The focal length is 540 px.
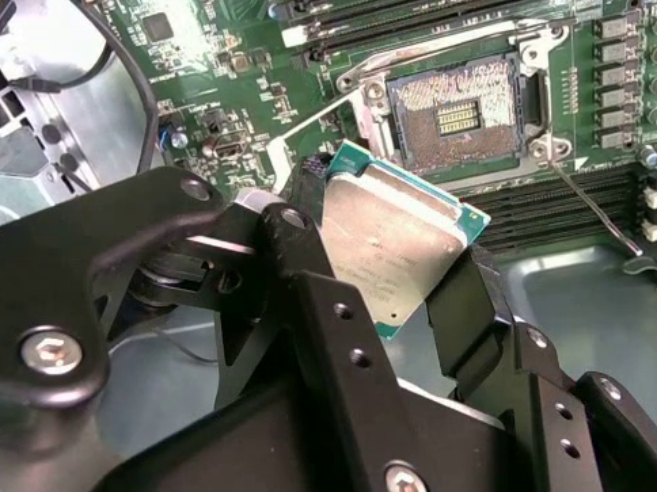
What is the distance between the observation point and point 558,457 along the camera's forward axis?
0.08 metres

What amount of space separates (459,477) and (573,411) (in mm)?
33

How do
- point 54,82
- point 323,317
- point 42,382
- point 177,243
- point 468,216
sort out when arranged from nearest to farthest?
point 42,382 < point 323,317 < point 177,243 < point 468,216 < point 54,82

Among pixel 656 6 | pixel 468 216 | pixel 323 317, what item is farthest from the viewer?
pixel 656 6

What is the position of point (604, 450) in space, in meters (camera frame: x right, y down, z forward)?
(0.055, 0.041, 0.103)

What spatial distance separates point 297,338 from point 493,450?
0.04m

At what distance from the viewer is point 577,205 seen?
27.4 centimetres

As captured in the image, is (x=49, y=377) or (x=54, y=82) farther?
(x=54, y=82)

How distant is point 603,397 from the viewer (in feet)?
0.35

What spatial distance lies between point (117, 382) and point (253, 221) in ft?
0.76

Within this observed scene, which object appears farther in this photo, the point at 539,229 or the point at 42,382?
the point at 539,229

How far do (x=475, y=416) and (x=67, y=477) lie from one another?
0.208ft

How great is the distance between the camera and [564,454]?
8.4cm

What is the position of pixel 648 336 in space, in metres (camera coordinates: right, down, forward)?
(0.146, 0.042, 0.237)

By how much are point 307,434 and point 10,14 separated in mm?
218

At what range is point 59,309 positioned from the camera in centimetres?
7.1

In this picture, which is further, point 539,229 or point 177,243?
point 539,229

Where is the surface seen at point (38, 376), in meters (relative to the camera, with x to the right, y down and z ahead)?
(-0.033, 0.015, 0.062)

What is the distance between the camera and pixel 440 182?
0.889 feet

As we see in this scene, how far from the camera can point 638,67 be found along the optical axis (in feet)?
0.76

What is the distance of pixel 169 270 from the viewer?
11.2 centimetres

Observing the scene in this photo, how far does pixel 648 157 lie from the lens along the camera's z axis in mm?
249
